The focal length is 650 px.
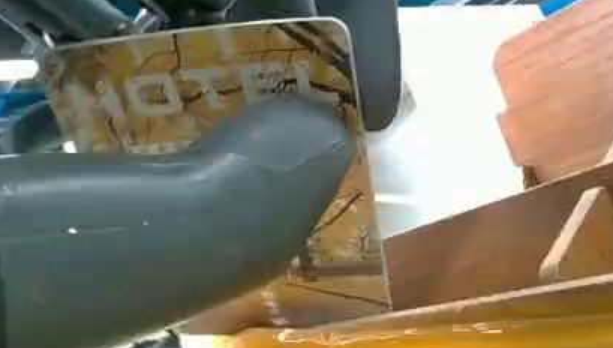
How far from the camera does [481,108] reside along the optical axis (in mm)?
523

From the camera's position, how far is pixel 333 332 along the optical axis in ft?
0.405

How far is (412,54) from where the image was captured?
50.2 cm

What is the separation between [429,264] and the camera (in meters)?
0.140

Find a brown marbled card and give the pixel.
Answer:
[188, 78]
